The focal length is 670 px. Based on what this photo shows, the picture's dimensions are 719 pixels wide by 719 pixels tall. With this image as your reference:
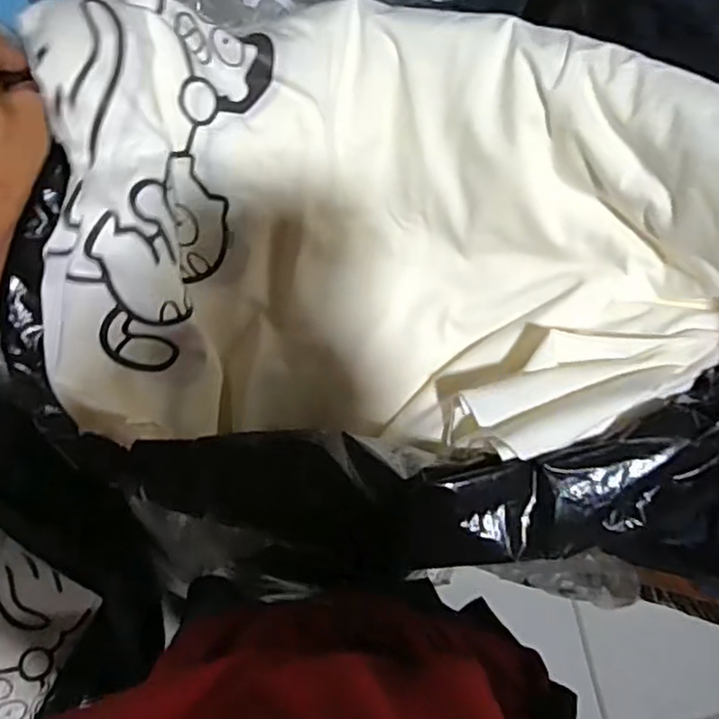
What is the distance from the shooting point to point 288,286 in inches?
21.74

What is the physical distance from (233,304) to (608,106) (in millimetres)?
298

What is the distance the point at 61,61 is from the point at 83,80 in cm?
1.8

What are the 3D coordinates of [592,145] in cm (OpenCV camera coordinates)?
(14.8, -14.1, 45.0)

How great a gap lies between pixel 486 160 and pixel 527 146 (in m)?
0.031

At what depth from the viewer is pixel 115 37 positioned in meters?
0.424

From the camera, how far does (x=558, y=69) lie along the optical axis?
43.9 cm

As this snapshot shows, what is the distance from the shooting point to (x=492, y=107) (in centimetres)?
47.9

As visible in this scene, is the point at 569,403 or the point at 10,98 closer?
the point at 10,98

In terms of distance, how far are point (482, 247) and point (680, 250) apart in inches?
5.49

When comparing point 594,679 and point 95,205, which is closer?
point 95,205

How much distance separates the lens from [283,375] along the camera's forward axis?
57.2cm

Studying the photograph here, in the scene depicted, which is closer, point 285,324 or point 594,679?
point 285,324

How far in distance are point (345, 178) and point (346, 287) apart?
90mm

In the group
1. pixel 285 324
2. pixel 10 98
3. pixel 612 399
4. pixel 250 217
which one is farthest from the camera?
pixel 285 324

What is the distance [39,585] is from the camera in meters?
0.741

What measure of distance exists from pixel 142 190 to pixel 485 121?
24.8 centimetres

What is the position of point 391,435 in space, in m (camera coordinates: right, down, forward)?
(0.023, 0.060, 0.556)

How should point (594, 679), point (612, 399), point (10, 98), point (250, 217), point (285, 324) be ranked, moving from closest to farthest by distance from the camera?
point (10, 98) → point (612, 399) → point (250, 217) → point (285, 324) → point (594, 679)

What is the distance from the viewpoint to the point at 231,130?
46.5 cm

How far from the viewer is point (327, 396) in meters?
0.568

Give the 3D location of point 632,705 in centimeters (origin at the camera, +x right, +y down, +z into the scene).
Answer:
(54.2, 69.5, 145.9)

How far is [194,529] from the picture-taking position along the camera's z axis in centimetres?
65.8
